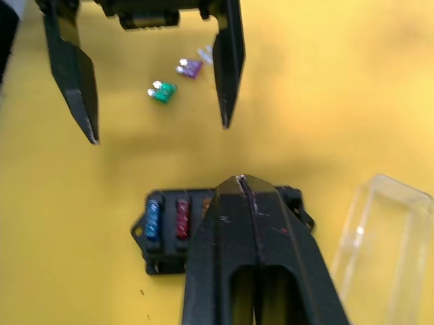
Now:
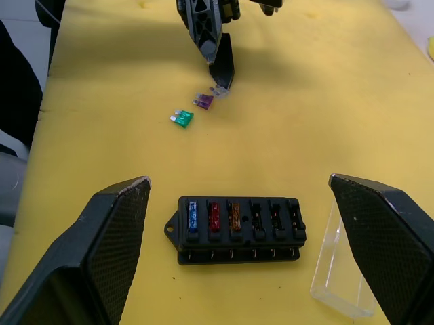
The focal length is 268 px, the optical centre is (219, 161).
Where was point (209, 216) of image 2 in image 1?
[177, 218]
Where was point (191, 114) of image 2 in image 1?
[174, 86]
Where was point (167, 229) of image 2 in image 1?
[134, 232]
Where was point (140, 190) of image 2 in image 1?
on the gripper
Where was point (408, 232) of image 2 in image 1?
on the gripper
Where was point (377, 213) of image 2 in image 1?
on the gripper
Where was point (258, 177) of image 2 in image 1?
[254, 161]
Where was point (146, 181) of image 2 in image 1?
on the gripper
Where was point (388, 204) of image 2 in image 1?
on the gripper
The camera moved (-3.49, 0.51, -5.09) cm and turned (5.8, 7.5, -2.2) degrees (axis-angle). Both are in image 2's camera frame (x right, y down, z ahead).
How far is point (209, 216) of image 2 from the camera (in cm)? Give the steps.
Same point in image 1: (177, 218)
Lens distortion: small
With the camera's turn undone = (177, 218) rotated by (-5.8, -7.5, 2.2) degrees = (136, 247)
Disparity in x = 136 − 209 = -73 px
Pixels from centre = 136 − 219 = -83 px
Depth = (focal length × move right − pixels from centre × move ahead) ÷ disparity = (268 × (-3.49) − (-83) × (-5.09)) ÷ (-73) = (-935.32 − 422.47) ÷ (-73) = -1357.79 ÷ (-73) = 18.6 cm
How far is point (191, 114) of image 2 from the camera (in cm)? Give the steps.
Same point in image 1: (174, 86)
Lens distortion: small
With the camera's turn undone = (174, 86) rotated by (-5.8, -7.5, 2.2) degrees = (141, 110)
Disparity in x = 141 − 191 = -50 px
Pixels from centre = 141 − 219 = -78 px
Depth = (focal length × move right − pixels from centre × move ahead) ÷ disparity = (268 × (-3.49) − (-78) × (-5.09)) ÷ (-50) = (-935.32 − 397.02) ÷ (-50) = -1332.34 ÷ (-50) = 26.6 cm
